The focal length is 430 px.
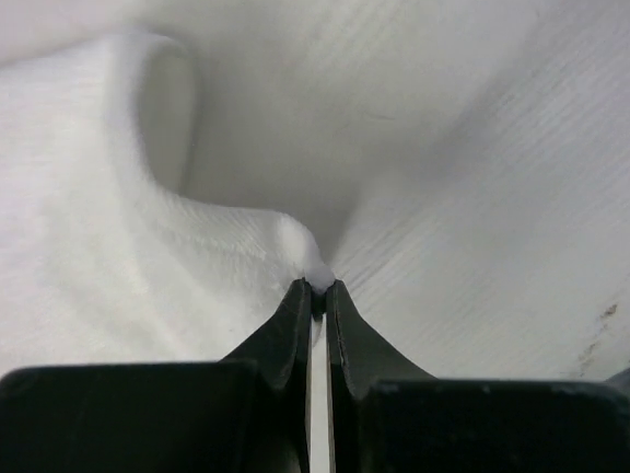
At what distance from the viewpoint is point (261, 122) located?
7.33 inches

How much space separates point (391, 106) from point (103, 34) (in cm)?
12.7

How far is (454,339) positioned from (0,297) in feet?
0.86

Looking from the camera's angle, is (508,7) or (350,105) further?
(350,105)

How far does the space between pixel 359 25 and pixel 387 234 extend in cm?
8.7

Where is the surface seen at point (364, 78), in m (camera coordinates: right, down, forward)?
(0.020, -0.062, 0.168)

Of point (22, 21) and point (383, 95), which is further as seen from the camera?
point (22, 21)

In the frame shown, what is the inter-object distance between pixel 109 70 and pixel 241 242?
0.297ft

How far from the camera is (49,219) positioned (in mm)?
225

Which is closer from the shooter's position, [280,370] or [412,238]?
[280,370]

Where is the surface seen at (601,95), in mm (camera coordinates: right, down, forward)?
(103, -51, 152)

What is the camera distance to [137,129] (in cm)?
18.8

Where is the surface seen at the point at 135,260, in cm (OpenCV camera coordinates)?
(-9.3, 1.2, 22.3)

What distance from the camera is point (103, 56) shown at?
0.18m

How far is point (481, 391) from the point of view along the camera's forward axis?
0.106 ft

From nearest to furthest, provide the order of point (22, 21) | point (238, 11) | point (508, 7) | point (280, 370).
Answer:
point (280, 370)
point (508, 7)
point (238, 11)
point (22, 21)

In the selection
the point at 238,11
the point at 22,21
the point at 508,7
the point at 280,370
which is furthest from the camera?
the point at 22,21

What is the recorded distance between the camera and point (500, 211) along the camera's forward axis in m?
0.18

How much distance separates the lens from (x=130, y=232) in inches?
8.51

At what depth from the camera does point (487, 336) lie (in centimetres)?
20.7

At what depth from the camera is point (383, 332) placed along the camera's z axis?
219 millimetres

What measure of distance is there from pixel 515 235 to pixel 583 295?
0.139 ft

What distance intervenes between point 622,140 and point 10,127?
0.867 ft
